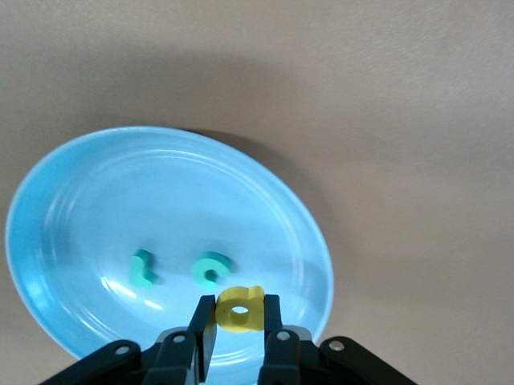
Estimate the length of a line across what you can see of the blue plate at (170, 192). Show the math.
True size ~ 18.2 cm
Edges: (6, 249), (317, 226)
Apparent size = sqrt((317 - 6)**2 + (249 - 226)**2) = 312 px
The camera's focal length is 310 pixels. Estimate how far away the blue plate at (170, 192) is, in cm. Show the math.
Depth = focal length * true size / apparent size = 310 * 18.2 / 312 = 18.1 cm
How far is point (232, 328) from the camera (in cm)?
15.1
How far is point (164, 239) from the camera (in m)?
0.200
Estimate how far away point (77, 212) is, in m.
0.194
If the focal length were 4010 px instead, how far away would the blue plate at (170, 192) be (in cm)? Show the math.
Depth = focal length * true size / apparent size = 4010 * 18.2 / 312 = 233.9 cm
